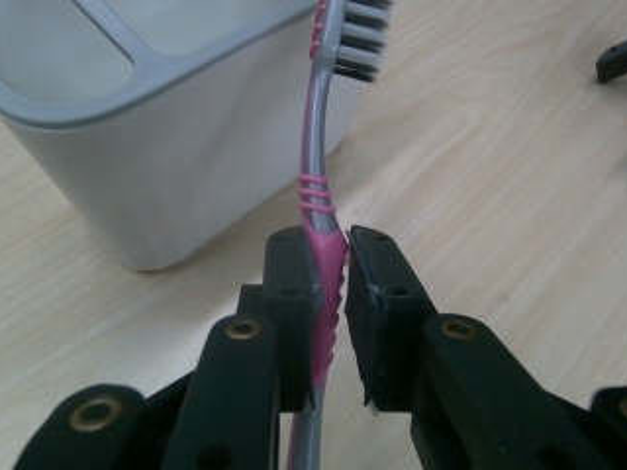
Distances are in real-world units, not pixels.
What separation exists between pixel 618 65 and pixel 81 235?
0.341 m

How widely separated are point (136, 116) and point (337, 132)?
13.2 centimetres

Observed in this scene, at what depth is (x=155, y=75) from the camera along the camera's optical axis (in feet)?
0.345

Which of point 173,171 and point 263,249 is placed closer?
point 173,171

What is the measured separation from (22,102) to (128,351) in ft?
0.389

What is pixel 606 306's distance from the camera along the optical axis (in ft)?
0.744

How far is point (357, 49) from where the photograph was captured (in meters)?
0.110

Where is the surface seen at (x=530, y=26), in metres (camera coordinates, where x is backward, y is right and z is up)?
(-0.317, 0.156, 0.151)

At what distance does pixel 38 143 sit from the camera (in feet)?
0.343

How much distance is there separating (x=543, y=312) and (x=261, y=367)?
0.200 metres

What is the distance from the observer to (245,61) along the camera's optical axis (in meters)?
0.122

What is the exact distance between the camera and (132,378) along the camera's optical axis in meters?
0.176

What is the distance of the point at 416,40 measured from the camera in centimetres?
29.3

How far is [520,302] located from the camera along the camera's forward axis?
0.220m

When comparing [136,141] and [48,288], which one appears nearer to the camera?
[136,141]

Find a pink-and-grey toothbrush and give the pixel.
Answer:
(320, 177)

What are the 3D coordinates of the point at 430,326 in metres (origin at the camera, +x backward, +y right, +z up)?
(-0.075, 0.020, -0.016)

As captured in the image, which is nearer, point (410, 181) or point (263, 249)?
point (263, 249)
